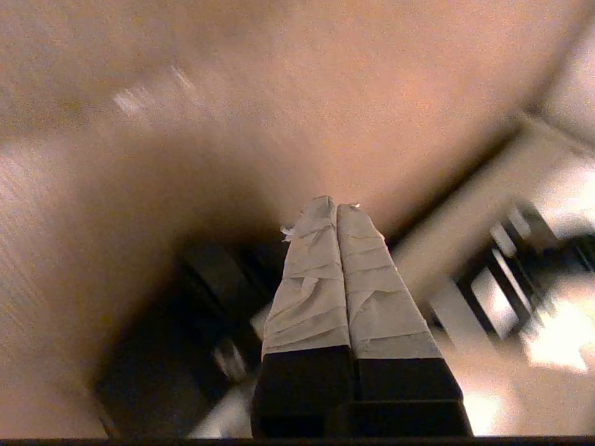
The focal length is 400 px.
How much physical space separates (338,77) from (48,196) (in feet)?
1.68

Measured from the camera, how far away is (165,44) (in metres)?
0.45

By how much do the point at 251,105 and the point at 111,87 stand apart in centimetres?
23.2

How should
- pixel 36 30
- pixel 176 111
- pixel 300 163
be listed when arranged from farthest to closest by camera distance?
1. pixel 300 163
2. pixel 176 111
3. pixel 36 30

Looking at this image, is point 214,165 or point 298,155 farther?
point 298,155

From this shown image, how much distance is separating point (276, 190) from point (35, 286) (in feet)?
1.46

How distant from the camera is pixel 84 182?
18.41 inches

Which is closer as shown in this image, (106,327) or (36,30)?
(36,30)

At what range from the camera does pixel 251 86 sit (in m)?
0.59

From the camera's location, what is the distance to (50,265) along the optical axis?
499 millimetres

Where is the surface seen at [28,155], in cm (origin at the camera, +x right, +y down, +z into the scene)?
(-27.2, -6.8, 40.0)

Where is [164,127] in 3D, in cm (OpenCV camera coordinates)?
(-17.0, -12.2, 51.3)

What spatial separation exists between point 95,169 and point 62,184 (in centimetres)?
4.0

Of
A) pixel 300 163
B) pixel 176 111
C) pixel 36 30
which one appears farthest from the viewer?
pixel 300 163

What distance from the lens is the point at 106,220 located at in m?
0.53

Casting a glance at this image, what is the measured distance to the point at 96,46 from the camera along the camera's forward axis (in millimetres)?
390

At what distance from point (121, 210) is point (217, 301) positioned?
181 millimetres

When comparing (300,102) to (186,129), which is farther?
(300,102)

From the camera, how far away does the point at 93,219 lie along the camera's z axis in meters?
0.51

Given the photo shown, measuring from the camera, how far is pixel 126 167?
1.649 ft

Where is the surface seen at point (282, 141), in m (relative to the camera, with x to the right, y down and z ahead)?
(-0.028, -0.148, 0.734)

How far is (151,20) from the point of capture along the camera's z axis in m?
0.42

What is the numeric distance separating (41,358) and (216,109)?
44.7 cm
